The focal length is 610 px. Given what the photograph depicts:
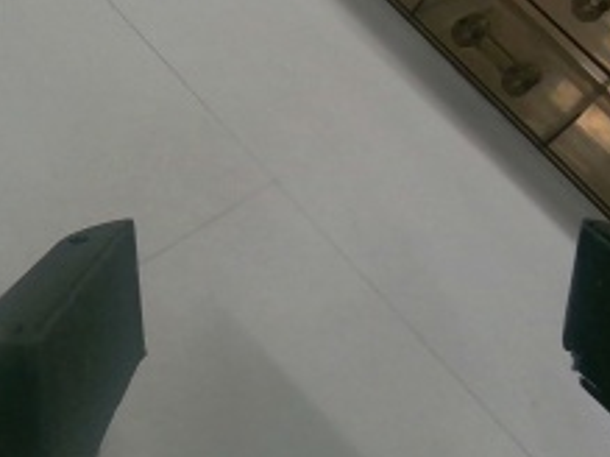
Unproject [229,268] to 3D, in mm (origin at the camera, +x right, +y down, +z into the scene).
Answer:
(-18, 10, 147)

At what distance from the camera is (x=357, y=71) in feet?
0.687

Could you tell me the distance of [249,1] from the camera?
0.205m

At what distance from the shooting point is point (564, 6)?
0.198 m

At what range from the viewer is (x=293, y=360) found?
14.2 cm

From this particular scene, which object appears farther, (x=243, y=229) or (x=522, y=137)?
(x=522, y=137)

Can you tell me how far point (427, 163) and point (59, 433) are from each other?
0.506 feet

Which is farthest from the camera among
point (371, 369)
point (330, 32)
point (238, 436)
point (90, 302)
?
point (330, 32)

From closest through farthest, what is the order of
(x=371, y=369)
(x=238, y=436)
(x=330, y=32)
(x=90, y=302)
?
(x=90, y=302) → (x=238, y=436) → (x=371, y=369) → (x=330, y=32)

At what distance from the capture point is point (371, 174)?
0.185 meters

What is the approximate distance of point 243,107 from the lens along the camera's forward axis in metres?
0.177

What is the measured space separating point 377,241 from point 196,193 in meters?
0.053

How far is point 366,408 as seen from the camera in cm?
14.3

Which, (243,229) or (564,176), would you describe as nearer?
(243,229)

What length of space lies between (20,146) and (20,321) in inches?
3.46

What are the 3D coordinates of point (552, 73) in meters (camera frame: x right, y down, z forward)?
(0.087, -0.054, 0.211)

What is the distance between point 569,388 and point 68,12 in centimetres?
17.8

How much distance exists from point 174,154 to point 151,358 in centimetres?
5.5

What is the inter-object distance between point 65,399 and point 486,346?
127 millimetres

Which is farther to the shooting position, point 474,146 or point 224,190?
point 474,146

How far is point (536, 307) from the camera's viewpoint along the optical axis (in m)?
0.185

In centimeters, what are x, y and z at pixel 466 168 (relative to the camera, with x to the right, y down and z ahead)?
(5.5, -2.0, 20.6)

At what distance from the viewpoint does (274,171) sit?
16.9cm
